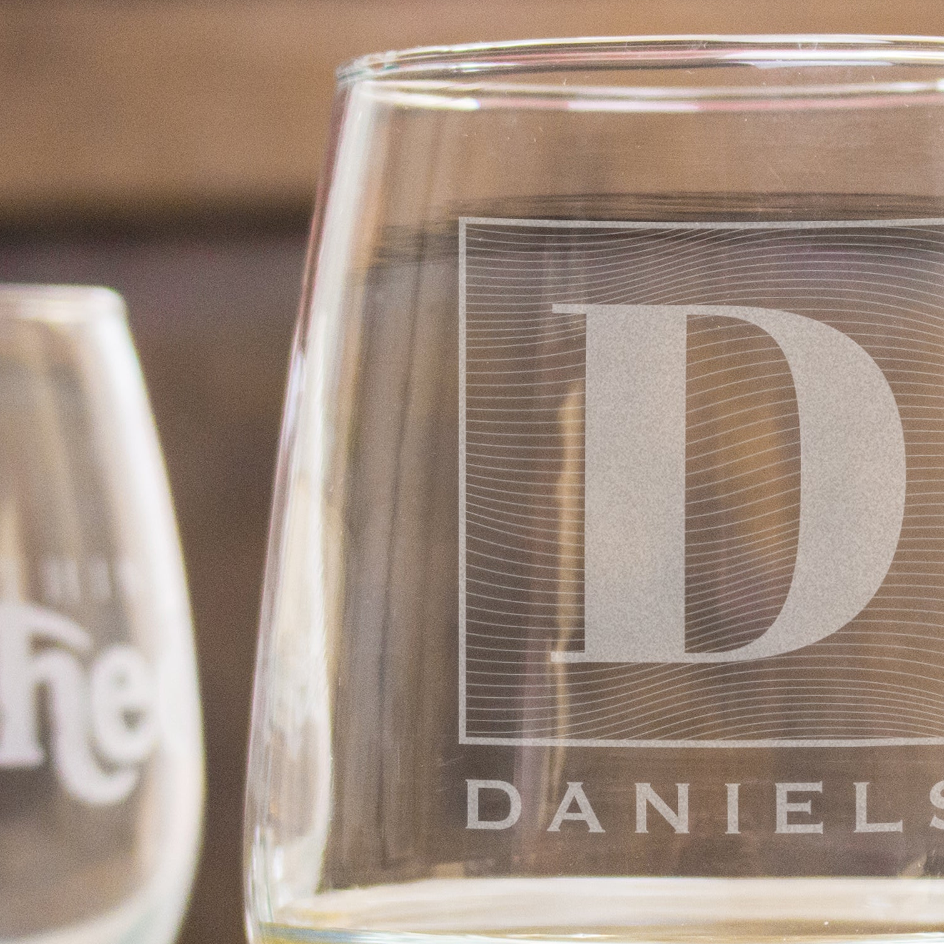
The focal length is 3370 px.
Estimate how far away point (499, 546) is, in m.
0.323
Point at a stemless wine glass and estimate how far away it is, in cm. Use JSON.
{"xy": [725, 665], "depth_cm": 32.0}
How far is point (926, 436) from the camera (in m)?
0.324
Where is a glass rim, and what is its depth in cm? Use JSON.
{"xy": [718, 53], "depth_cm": 32.0}
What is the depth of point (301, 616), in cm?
33.6
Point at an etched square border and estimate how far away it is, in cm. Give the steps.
Position in the image: (723, 223)
Endpoints: (666, 748), (756, 223)
Size in pixels = sqrt((756 - 666)**2 + (748 - 223)**2) = 533 px
Real size ~ 5.2 cm
Depth = focal length * real size / size in pixels = 3370 * 5.2 / 533 = 32.9 cm
